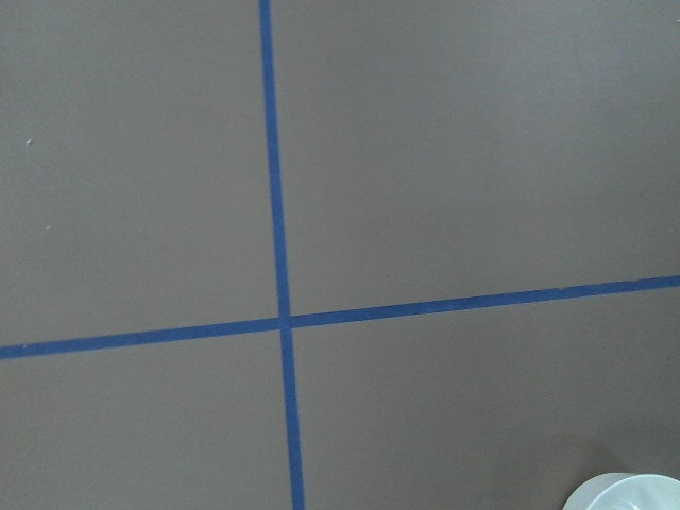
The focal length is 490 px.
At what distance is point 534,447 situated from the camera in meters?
0.404

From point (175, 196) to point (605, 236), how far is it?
0.369 m

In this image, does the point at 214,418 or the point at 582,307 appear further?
the point at 582,307

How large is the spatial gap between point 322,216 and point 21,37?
0.976 ft

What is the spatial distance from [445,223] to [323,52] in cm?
18.3

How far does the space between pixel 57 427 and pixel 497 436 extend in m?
0.351

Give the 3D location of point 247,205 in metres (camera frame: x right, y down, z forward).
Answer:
(-0.078, -0.043, 0.413)

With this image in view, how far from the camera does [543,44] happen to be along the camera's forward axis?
445 millimetres

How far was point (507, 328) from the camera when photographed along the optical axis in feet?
1.359

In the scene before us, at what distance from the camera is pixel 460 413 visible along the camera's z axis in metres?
0.404

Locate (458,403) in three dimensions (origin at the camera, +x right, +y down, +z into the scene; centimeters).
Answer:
(9.7, 12.0, 40.5)

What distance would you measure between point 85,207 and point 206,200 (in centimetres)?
9.8

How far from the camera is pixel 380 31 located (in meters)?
0.436

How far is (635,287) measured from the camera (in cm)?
42.5

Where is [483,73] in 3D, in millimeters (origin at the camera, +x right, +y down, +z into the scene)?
(128, -163, 438)

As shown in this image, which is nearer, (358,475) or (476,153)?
(358,475)

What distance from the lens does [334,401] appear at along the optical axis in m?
0.399

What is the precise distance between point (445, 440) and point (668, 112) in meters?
0.354

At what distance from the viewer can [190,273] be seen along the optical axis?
15.90 inches

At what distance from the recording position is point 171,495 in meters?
0.384
